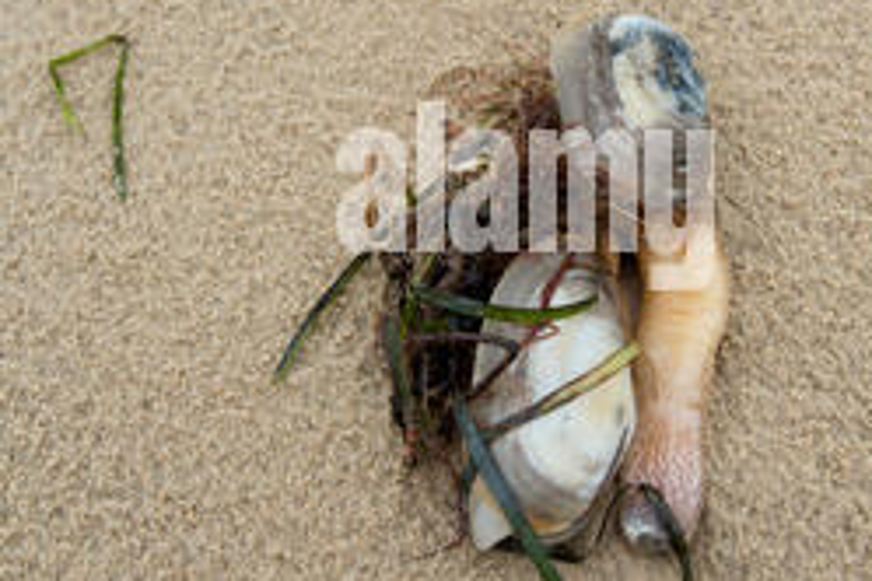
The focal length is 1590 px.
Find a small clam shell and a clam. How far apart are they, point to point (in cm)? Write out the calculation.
Small clam shell: at (565, 435), depth ≈ 37.1 cm
Clam: at (670, 260), depth ≈ 39.8 cm
Difference in the image plane ≈ 4.9 cm
Depth difference = 39.8 - 37.1 = 2.7 cm
Distance = √(difference in the image plane² + depth difference²) = √(4.9² + 2.7²) = 5.6 cm
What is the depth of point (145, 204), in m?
0.43
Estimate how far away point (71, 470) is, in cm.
39.3
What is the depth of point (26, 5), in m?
0.46
